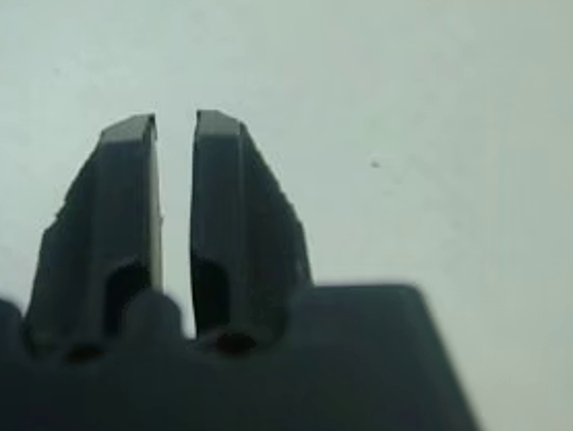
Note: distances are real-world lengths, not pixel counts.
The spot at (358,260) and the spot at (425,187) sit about 2.0 inches from each other.
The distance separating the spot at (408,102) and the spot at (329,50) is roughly 1.7 inches.
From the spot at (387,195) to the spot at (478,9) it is 6.0 inches.
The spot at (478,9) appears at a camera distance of 13.6 inches.
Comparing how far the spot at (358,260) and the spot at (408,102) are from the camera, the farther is the spot at (408,102).
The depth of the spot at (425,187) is 10.4 inches.
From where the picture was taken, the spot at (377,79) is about 11.3 inches away.
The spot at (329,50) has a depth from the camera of 11.3 inches.
